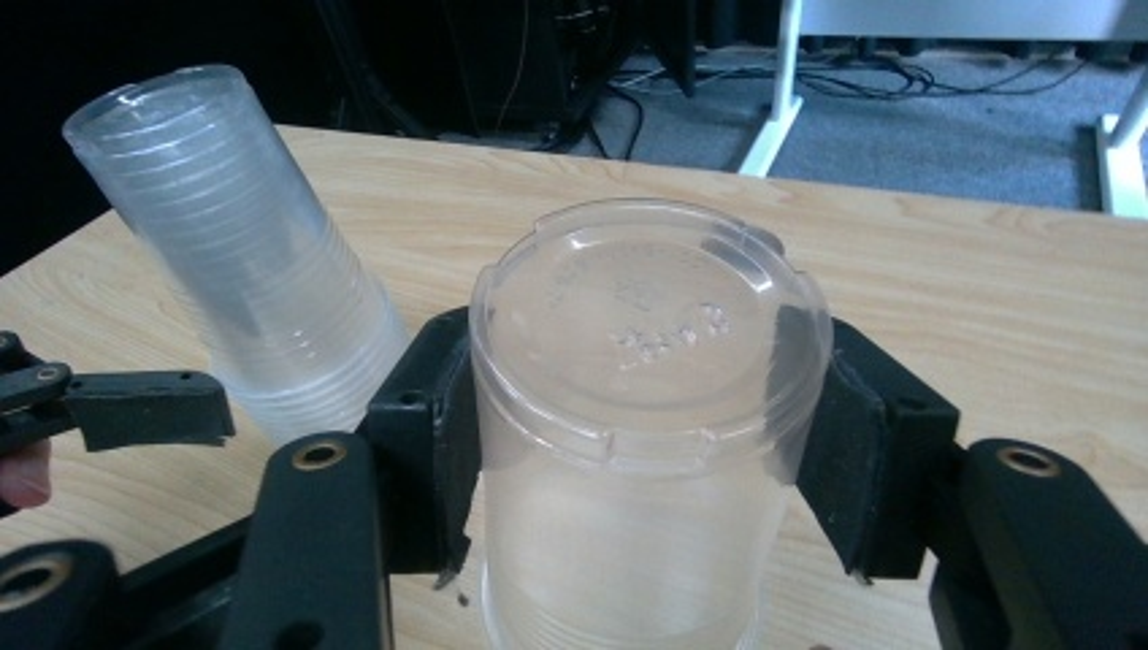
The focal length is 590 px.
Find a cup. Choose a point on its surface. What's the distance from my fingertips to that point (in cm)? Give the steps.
Where the fingertips would meet: pixel (619, 369), depth ≈ 11.2 cm
Cup: pixel (651, 331), depth ≈ 8.6 cm
Ahead = object depth - fingertip depth = 8.6 - 11.2 = -2.6 cm
Right of the fingertips ≈ 0.3 cm
Down from the fingertips ≈ -0.7 cm
Straight-line distance = √(ahead² + right² + down²) = √((-2.6)² + 0.3² + (-0.7)²) = 2.7 cm
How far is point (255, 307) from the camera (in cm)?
19.4
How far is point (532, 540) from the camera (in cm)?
8.8
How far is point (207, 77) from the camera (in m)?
0.17
